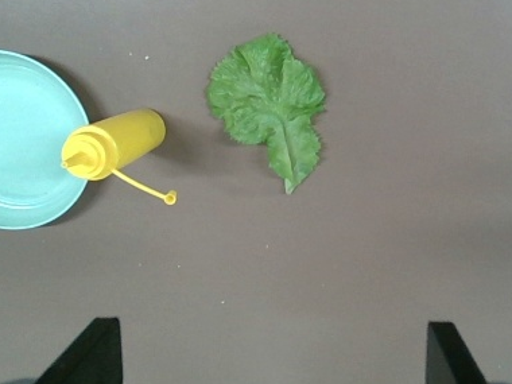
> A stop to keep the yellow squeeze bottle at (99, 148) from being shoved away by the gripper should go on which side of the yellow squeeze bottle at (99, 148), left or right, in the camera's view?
left
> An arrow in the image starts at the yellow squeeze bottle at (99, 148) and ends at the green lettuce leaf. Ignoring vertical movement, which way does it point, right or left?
right
